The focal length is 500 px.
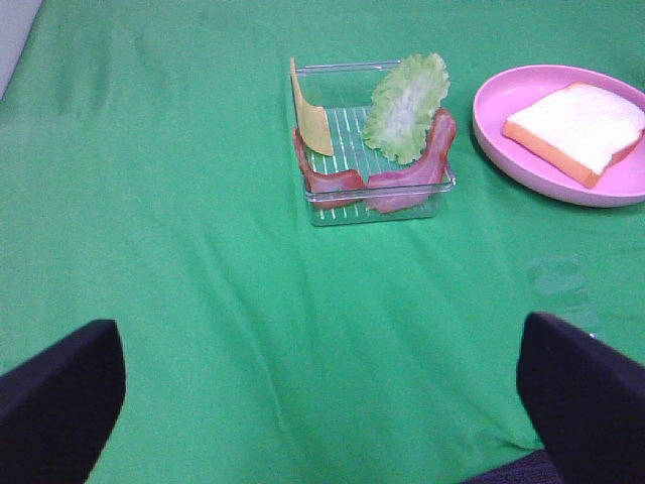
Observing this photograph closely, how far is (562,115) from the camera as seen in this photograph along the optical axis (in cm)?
53.0

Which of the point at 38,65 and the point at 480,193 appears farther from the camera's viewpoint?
the point at 38,65

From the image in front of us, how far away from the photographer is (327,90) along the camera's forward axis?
1.868ft

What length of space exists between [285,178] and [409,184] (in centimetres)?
12.3

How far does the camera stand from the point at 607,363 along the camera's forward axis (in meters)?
0.092

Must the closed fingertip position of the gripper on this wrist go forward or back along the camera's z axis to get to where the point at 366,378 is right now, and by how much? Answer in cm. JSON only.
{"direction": "forward", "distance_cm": 25.0}

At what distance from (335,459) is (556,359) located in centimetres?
26.9

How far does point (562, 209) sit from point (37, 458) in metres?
0.489

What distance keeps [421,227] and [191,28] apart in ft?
1.421

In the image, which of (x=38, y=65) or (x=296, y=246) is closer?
(x=296, y=246)

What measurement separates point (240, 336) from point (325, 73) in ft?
1.014

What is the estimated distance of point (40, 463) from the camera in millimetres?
87

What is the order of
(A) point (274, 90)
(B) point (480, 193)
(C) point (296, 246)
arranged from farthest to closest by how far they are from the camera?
(A) point (274, 90) > (B) point (480, 193) > (C) point (296, 246)

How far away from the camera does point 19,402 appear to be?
0.082 m

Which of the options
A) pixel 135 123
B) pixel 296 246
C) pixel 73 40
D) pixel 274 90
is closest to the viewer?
pixel 296 246

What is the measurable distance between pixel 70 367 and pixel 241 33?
0.643 meters

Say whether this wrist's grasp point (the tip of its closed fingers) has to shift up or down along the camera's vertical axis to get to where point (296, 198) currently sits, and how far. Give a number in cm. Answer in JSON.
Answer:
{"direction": "up", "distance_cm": 5.3}

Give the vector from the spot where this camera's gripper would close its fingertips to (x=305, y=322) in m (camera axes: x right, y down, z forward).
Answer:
(-0.012, 0.051, 0.279)

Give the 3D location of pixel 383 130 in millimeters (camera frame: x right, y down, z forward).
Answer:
(68, -96, 537)

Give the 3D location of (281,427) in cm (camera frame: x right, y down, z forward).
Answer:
(-2.7, 14.4, 34.8)

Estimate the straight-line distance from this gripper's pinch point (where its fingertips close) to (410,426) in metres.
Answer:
0.263

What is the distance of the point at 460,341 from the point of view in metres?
0.392

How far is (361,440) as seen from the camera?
344 millimetres

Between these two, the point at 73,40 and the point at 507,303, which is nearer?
the point at 507,303

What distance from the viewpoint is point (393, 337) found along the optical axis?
39.3cm

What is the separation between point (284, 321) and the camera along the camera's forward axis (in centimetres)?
40.0

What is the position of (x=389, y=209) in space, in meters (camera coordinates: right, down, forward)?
(0.064, -0.010, 0.463)
